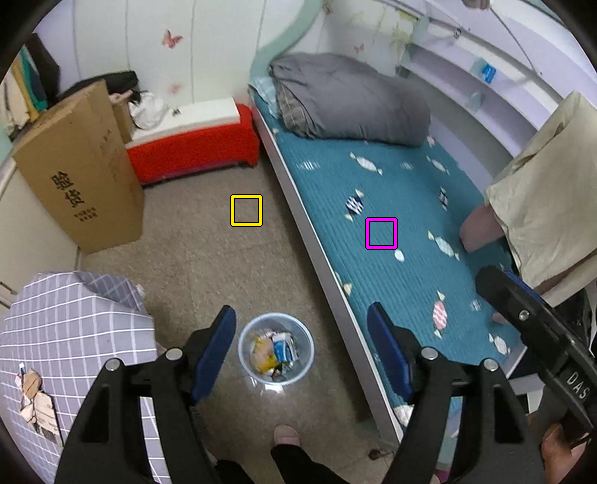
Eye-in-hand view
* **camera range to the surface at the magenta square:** 77.8 centimeters
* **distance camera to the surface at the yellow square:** 126.2 centimeters
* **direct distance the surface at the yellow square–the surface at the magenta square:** 78.4 centimeters
